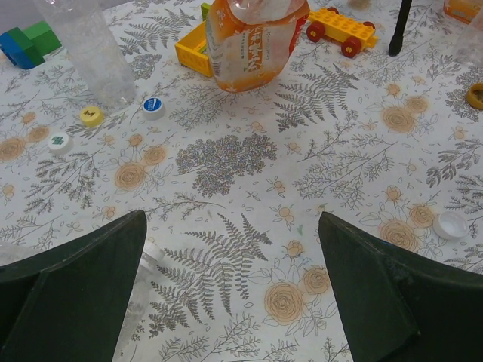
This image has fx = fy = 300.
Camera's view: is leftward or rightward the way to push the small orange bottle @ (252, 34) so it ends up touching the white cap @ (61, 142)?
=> leftward
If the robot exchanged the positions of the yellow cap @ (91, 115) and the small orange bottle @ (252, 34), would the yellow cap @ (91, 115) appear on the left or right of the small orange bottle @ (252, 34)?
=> right
